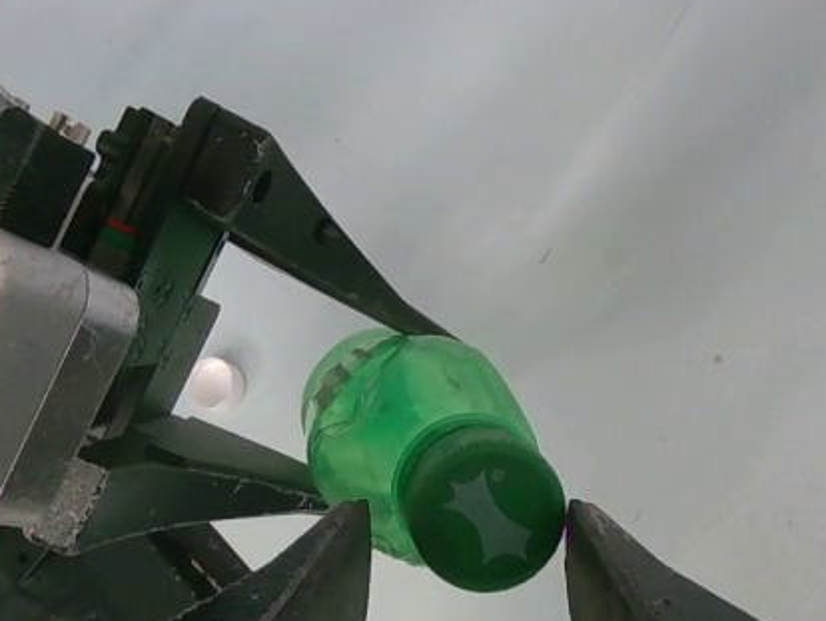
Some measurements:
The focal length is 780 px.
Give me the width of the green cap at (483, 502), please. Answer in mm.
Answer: approximately 29 mm
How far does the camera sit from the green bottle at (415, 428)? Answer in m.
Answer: approximately 0.165 m
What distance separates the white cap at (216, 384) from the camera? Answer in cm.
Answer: approximately 45.1 cm
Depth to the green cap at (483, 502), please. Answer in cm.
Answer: approximately 14.3 cm
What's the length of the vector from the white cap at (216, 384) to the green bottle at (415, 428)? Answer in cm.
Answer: approximately 31.7 cm
